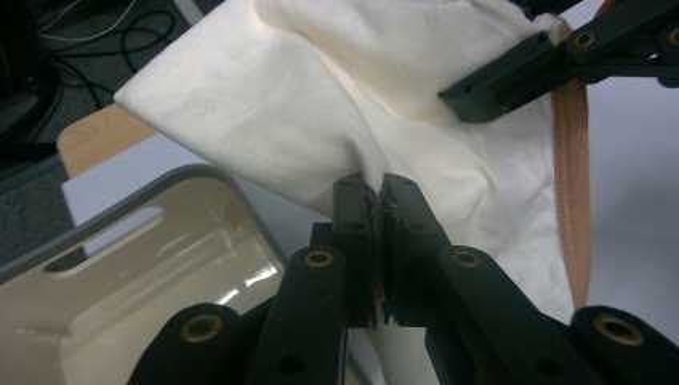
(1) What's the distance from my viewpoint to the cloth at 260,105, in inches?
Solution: 4.5 in
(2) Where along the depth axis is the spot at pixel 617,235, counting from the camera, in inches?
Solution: 11.5 in
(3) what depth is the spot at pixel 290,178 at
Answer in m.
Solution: 0.114 m
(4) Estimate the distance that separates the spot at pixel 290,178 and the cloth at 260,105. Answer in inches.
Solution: 1.1 in
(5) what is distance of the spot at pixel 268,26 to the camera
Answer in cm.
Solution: 13.2 cm
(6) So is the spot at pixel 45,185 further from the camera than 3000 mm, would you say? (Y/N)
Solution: N
